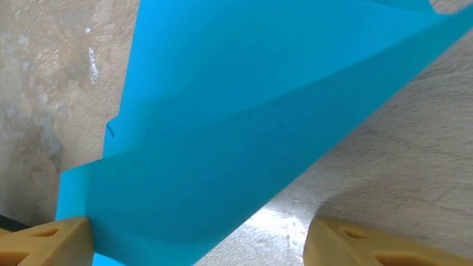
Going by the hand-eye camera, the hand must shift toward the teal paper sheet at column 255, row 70 up.
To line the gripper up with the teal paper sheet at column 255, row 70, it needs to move 0.014 m right.
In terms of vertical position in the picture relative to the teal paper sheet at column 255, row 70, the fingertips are further down.
